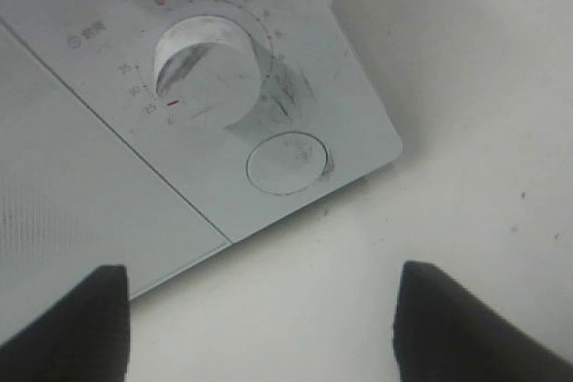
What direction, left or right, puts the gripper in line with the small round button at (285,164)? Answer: right
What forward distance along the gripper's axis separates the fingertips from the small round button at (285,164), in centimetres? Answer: 13
